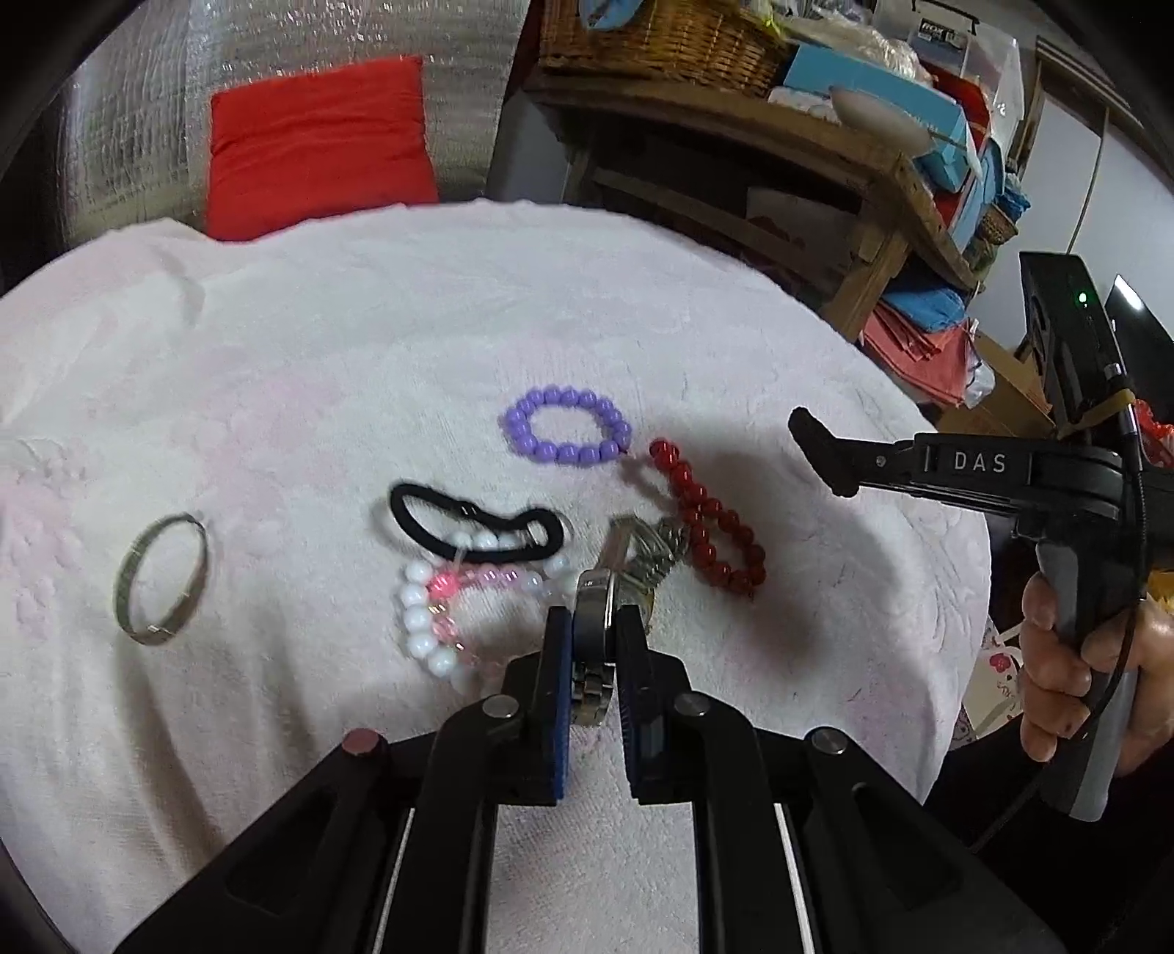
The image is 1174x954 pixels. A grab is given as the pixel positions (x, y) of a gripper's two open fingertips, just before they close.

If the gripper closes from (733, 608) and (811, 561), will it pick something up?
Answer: No

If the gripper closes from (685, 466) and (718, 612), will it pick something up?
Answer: No

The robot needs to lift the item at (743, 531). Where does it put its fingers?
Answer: [[645, 565], [735, 497]]

